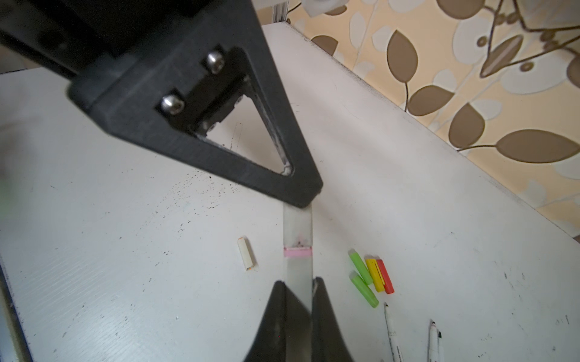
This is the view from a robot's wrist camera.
(1) Say the depth of the pale grey cap at <297, 227>. Measure in centimeters. Round it. Spell it out.
Solution: Nine centimetres
(2) Say the depth of the loose grey cap at <248, 258>. Measure in centimeters. Round it. Spell it out.
Solution: Twenty-six centimetres
(3) Say the depth of the pale grey marker at <297, 269>. Measure in centimeters. Round it. Spell it out.
Solution: Nine centimetres
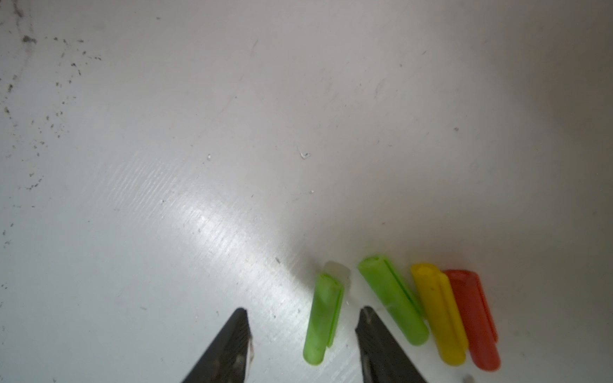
(4) Say the depth of the lime green cap at <324, 319>. Measure in centimeters. Round it. Spell it out.
Solution: Twelve centimetres
(5) Say the depth of point <577, 151>. Measure in centimeters. Round it. Spell it out.
Solution: Ten centimetres
(6) Say the depth of point <238, 239>. Measure in centimeters. Round it. Spell it out.
Solution: Thirteen centimetres
